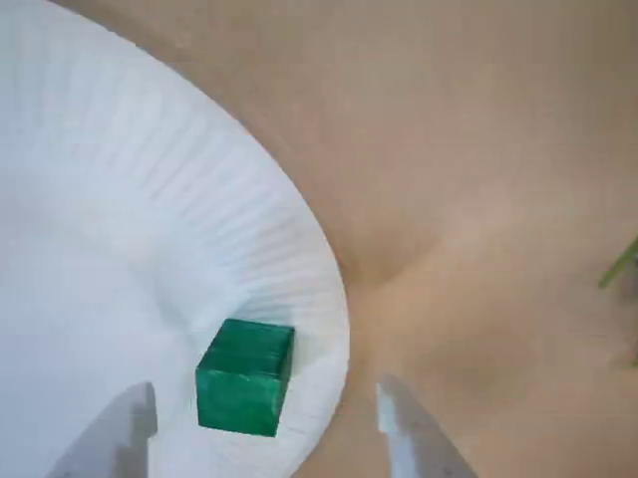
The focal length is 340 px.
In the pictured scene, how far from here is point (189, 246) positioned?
0.321ft

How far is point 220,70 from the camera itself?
8.3 centimetres

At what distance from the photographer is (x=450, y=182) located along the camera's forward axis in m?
0.114

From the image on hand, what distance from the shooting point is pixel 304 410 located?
131 mm

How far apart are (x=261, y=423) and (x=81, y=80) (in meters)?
0.093

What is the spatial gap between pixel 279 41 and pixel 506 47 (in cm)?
6.7

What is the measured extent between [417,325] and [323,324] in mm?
46

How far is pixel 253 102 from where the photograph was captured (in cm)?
8.8

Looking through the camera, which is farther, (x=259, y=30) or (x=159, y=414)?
(x=159, y=414)

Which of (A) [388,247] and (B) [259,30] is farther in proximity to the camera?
(A) [388,247]

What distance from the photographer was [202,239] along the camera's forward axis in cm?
9.7

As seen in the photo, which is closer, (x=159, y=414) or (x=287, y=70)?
(x=287, y=70)

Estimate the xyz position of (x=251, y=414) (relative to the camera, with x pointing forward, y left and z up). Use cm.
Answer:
(9.5, 1.1, -4.2)

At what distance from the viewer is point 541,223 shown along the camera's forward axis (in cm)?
12.9

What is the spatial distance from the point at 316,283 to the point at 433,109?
0.203ft

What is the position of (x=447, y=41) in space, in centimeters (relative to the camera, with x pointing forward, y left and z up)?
(9.4, -4.2, 6.0)

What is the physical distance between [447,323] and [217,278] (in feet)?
0.319

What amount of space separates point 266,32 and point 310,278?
66 millimetres

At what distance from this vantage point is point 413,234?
120 mm

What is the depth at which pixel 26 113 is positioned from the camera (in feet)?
0.241

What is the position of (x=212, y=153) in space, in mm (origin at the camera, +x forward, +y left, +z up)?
(85, 19, 27)
